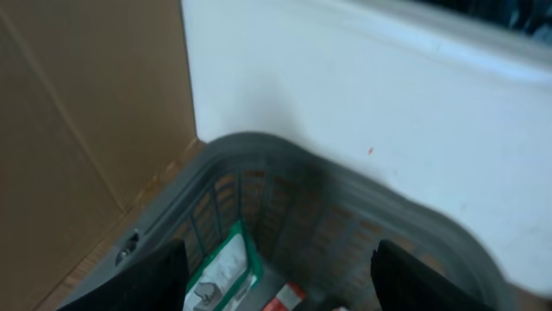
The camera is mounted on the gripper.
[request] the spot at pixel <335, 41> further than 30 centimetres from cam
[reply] yes
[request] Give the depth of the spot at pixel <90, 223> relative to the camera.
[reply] 42.8 centimetres
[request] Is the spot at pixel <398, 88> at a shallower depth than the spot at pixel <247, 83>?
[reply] yes
